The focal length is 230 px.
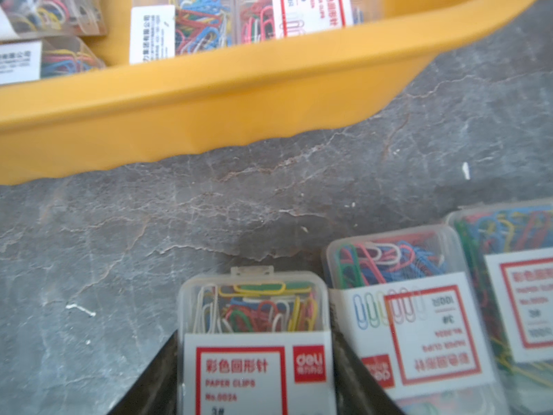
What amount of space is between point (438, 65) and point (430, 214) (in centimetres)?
8.3

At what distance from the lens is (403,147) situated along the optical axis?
0.132m

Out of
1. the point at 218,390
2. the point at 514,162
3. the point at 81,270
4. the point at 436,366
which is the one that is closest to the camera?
the point at 218,390

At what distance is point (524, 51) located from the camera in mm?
148

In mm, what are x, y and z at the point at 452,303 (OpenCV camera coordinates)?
(63, 33, 91)

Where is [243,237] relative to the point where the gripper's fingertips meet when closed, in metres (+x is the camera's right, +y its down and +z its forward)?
(-0.009, -0.036, 0.022)

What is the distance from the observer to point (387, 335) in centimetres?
8.7

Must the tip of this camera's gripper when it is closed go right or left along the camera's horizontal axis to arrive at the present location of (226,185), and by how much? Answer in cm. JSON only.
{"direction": "left", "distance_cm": 1.9}

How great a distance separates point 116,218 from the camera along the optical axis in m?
0.114

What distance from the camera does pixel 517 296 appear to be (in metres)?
0.095

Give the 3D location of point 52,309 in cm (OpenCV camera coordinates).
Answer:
(-11.0, 4.6, 10.4)

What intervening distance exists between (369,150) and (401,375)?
9.5 centimetres

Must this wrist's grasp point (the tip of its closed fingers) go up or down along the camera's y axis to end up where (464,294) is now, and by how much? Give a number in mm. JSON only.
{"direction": "up", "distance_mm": 21}

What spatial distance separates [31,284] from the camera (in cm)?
10.5

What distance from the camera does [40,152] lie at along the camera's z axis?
2.95 inches

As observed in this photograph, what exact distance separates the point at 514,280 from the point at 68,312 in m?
0.192

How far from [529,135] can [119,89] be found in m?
0.193

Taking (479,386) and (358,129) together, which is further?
(358,129)

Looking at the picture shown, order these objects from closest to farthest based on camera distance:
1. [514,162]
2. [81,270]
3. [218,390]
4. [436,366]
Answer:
[218,390]
[436,366]
[81,270]
[514,162]

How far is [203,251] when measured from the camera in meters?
0.114

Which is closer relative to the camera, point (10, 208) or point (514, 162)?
point (10, 208)

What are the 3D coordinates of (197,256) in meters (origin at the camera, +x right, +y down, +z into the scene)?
(-0.040, 0.023, 0.114)

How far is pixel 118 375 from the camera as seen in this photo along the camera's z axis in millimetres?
102

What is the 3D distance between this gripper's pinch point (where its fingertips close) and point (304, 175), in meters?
0.076

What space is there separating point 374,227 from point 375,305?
0.148ft

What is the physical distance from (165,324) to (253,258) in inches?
2.02

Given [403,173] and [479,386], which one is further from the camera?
[403,173]
